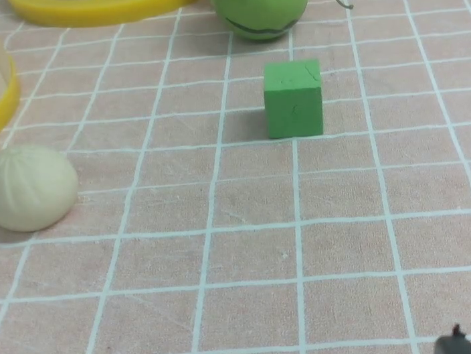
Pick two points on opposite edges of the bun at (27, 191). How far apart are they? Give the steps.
Actual size ≈ 4.8 cm
Endpoints: (25, 232), (30, 144)
Apparent size = √((30 - 25)² + (232 - 144)²) = 88 px
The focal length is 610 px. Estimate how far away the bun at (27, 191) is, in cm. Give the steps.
Depth = focal length · actual size / apparent size = 610 · 4.8 / 88 = 33.3 cm
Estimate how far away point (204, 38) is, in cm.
48.9
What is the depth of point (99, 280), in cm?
30.8
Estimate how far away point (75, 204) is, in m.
0.353
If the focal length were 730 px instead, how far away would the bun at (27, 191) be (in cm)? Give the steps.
Depth = focal length · actual size / apparent size = 730 · 4.8 / 88 = 39.8 cm
